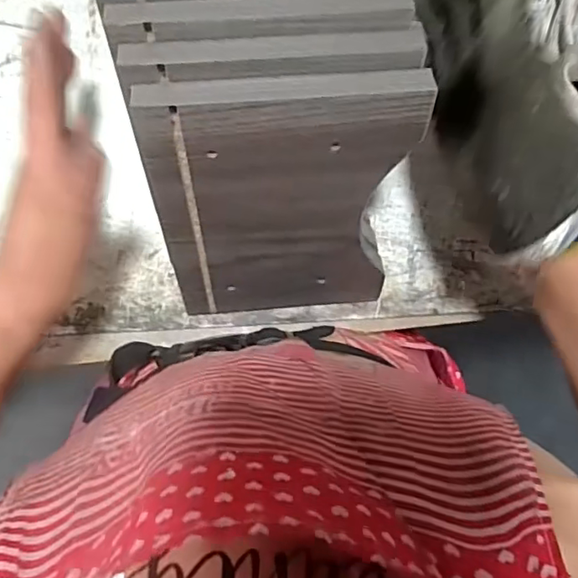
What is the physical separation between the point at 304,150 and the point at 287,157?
0.010 metres

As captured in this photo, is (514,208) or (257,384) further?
(514,208)

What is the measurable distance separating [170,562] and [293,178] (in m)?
0.205

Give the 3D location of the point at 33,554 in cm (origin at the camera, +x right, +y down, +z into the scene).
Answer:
(-8.6, 8.9, 19.3)

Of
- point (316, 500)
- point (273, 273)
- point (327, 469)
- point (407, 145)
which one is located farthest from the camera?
point (273, 273)

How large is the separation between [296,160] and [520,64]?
118mm

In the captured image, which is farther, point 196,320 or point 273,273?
point 196,320

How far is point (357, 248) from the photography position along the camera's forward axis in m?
0.381

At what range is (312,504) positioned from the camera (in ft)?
0.564

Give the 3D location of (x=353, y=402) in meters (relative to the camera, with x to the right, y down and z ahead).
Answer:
(0.030, 0.053, 0.267)

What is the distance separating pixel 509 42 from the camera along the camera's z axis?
0.236 m

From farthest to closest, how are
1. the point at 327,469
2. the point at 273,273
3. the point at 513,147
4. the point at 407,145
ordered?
1. the point at 273,273
2. the point at 407,145
3. the point at 513,147
4. the point at 327,469

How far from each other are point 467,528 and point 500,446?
48 millimetres

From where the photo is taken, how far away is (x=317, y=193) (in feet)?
1.095

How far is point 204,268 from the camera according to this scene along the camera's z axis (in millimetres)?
385

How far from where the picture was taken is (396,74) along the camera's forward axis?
27.8cm

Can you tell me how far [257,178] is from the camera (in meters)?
0.318

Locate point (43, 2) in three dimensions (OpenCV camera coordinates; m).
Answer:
(-0.179, -0.209, 0.422)

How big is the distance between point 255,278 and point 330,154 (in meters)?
0.124

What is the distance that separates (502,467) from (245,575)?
10.6cm

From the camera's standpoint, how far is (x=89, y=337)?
1.442ft

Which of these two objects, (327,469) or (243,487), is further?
(327,469)

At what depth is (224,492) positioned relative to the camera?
172 mm
